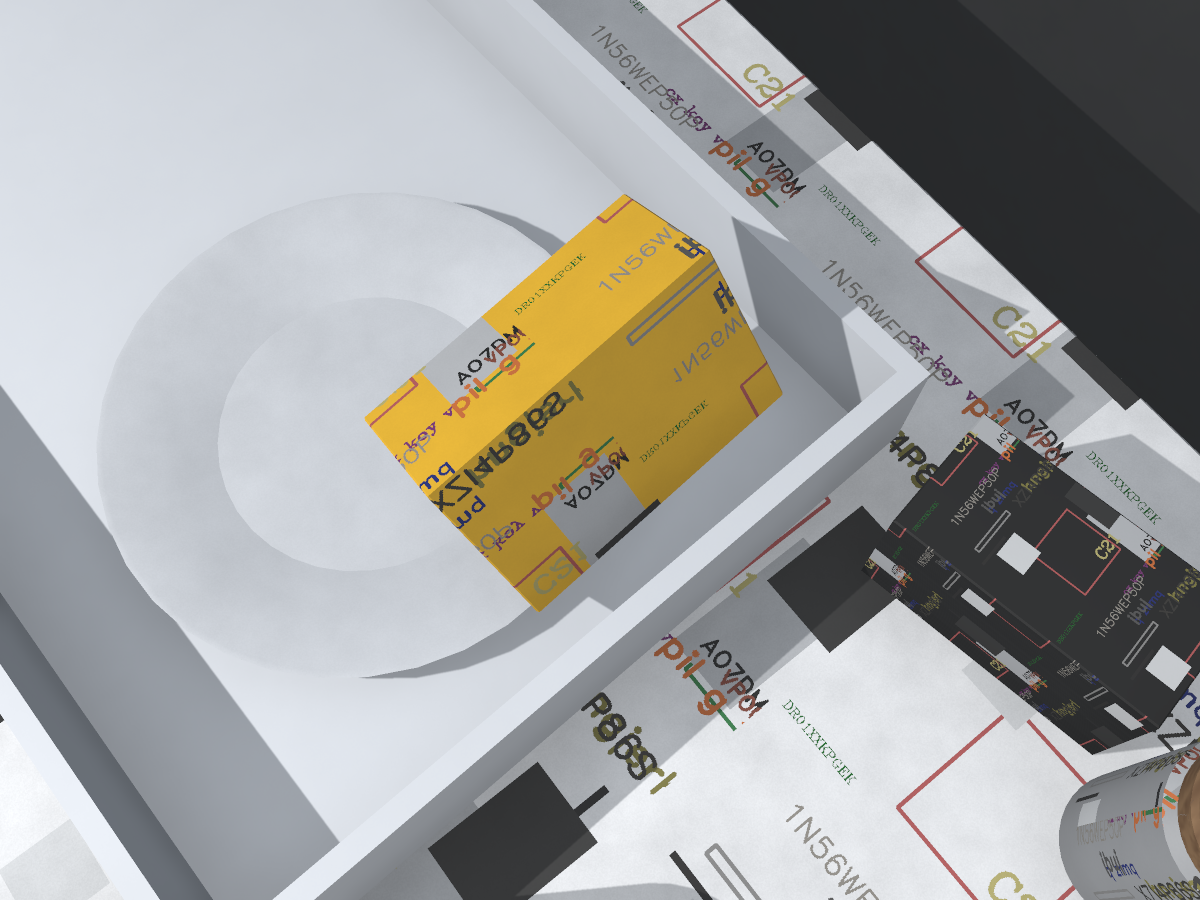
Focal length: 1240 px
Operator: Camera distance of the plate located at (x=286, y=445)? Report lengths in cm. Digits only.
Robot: 62.5
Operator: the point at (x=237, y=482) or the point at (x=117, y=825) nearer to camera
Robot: point at (x=117, y=825)
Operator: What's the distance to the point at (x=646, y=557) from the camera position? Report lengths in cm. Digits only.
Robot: 60.4
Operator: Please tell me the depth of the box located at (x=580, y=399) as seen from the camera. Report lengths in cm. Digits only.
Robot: 50.6
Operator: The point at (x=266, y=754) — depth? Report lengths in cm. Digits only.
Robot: 57.3
